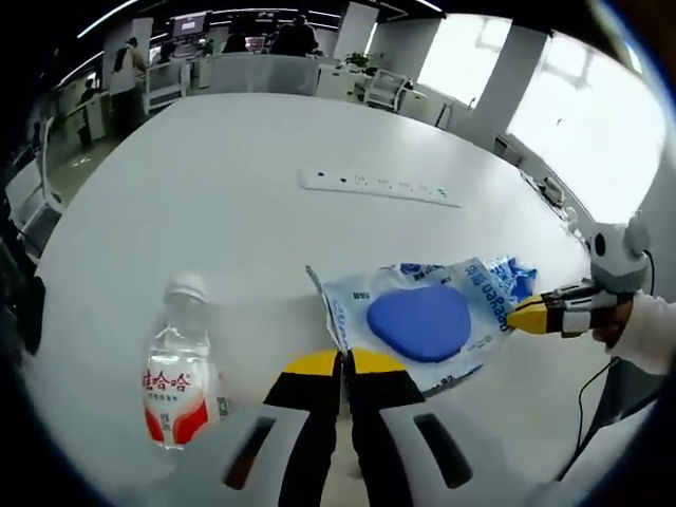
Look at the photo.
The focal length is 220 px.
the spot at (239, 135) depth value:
35.2 centimeters
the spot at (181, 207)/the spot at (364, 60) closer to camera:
The spot at (181, 207)
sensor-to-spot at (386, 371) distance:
8.8 centimeters
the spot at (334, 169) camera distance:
33.6 centimeters
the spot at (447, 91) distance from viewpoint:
261.6 centimeters
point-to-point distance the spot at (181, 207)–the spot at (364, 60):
362.6 centimeters
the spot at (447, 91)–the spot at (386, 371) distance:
398.7 centimeters
